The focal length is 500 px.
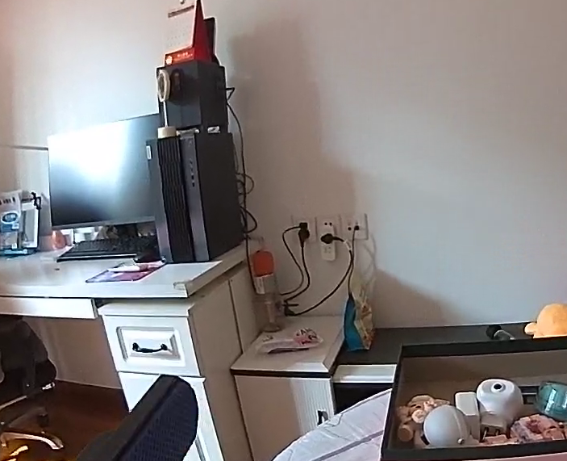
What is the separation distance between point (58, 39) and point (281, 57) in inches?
42.55

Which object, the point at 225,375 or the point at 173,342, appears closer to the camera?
the point at 173,342

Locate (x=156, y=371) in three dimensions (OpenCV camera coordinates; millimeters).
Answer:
(-368, 384, 1323)

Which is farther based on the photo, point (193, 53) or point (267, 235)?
point (267, 235)

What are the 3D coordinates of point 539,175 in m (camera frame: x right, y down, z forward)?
(0.811, -0.181, 1.435)

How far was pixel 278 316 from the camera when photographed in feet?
5.523

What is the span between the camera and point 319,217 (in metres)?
1.678

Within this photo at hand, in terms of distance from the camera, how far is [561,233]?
1.437m

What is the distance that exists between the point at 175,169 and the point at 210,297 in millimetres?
379

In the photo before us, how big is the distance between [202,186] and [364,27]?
0.735m

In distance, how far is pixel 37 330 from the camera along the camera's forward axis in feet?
7.411

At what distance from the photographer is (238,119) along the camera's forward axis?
1.716 m

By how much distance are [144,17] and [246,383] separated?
1390mm

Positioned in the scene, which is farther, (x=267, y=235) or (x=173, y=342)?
(x=267, y=235)

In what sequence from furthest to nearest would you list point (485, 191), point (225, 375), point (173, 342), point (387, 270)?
point (387, 270), point (485, 191), point (225, 375), point (173, 342)

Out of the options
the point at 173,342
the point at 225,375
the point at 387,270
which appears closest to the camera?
the point at 173,342

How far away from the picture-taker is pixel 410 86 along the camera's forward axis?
1523 millimetres

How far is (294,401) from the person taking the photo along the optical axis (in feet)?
4.531

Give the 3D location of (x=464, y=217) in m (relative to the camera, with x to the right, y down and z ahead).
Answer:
(0.581, -0.043, 1.532)

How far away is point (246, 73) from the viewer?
1.684 m

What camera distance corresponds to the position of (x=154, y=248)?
1.658m

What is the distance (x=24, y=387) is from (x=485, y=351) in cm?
163.3

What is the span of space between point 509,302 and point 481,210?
330 millimetres
